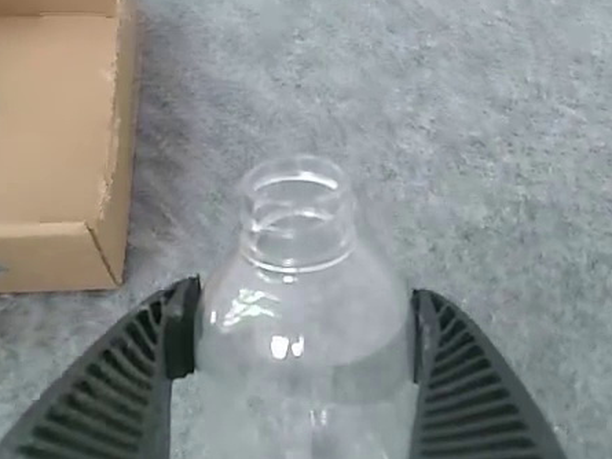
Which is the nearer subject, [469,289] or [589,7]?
[469,289]

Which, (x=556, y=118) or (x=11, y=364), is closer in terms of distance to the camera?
(x=11, y=364)

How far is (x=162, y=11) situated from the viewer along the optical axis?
37.2 cm

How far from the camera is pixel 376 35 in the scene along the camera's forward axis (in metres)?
0.372

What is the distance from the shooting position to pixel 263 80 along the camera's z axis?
1.142ft

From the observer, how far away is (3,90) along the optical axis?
330 mm

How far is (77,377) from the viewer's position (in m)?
0.101

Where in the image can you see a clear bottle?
(301, 341)

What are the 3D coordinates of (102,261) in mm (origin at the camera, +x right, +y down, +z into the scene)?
(-79, 12, 239)

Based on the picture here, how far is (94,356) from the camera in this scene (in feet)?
0.350

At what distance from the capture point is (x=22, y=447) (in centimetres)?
8.6

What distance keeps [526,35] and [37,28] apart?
286 millimetres

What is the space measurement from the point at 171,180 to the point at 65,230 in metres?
0.097

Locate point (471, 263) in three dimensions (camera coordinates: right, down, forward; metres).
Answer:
(0.078, 0.016, 0.297)

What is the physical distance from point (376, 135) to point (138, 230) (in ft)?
0.440

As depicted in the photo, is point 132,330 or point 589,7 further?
point 589,7

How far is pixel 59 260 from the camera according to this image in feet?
0.767
